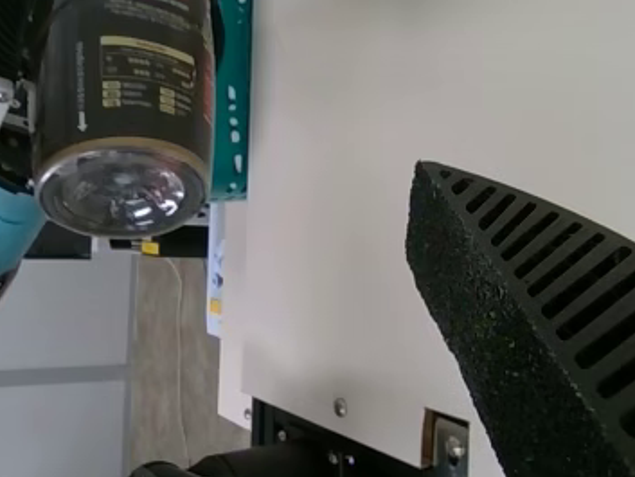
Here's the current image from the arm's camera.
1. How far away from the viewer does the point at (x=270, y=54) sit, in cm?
64.4 centimeters
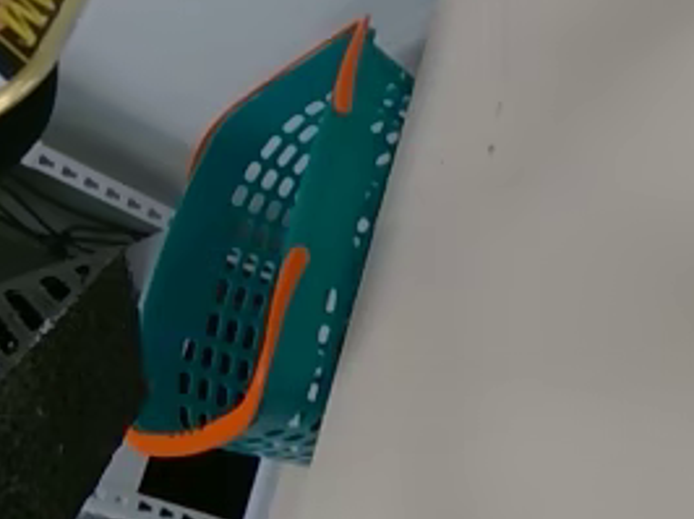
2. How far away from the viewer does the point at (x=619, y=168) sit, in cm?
60.7 centimeters
